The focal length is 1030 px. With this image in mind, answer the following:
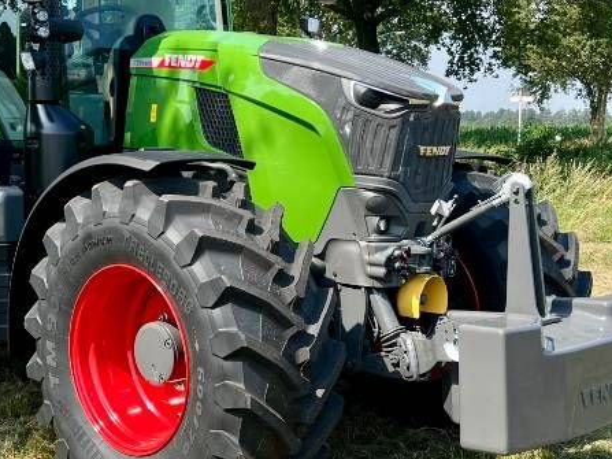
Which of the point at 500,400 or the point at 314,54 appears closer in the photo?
the point at 500,400

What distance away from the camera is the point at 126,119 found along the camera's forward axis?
4531mm

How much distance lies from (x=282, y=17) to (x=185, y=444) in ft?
54.7

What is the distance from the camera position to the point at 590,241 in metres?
12.2

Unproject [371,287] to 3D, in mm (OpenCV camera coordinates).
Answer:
(231, 205, 3723)

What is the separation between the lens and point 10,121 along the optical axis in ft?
15.6

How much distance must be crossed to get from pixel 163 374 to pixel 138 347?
0.47ft

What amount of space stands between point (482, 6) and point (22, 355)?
16.0 m

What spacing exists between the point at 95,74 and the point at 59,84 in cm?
17

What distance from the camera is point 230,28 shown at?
16.6 feet

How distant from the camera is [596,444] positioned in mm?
4568

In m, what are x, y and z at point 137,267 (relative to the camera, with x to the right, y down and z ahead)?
(-0.58, 0.13, 3.52)

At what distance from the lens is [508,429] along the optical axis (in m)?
3.21

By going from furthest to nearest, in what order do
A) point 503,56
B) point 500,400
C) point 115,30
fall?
1. point 503,56
2. point 115,30
3. point 500,400

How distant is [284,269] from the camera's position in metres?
3.35

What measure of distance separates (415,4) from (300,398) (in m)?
17.2

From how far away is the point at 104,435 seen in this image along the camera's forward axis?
12.2ft

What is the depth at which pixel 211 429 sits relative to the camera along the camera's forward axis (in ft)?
10.8

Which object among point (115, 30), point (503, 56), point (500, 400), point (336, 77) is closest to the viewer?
point (500, 400)

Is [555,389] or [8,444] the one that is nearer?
[555,389]

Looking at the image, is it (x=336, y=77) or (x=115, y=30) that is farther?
(x=115, y=30)

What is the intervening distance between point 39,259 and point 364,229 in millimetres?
1457

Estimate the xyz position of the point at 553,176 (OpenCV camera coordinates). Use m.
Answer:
(3.47, -0.76, 14.93)
